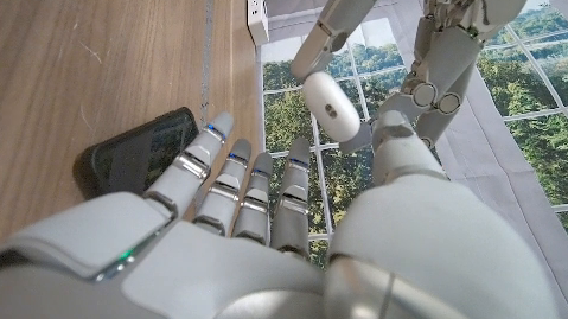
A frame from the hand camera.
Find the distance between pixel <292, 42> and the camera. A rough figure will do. Roughly 83cm
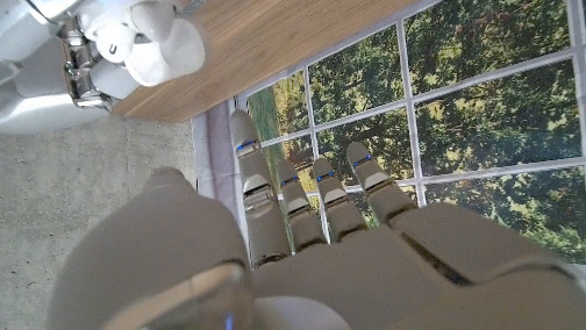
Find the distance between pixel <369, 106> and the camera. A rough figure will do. Roughly 50cm
